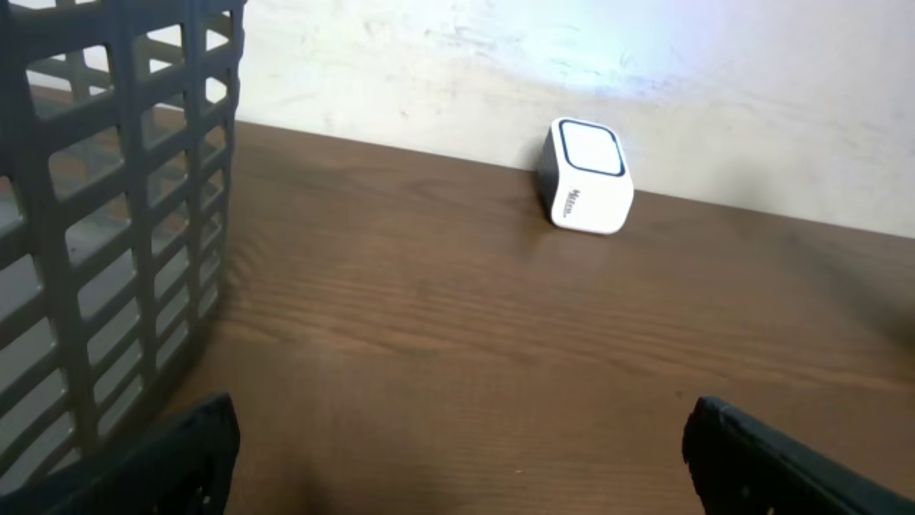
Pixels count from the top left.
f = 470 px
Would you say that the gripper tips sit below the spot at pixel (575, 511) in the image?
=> No.
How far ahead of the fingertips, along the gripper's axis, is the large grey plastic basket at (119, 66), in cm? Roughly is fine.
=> 7 cm forward.
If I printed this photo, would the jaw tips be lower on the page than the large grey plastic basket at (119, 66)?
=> Yes.
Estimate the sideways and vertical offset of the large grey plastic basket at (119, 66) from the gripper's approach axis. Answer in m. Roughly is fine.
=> It's 0.10 m to the left and 0.06 m up.
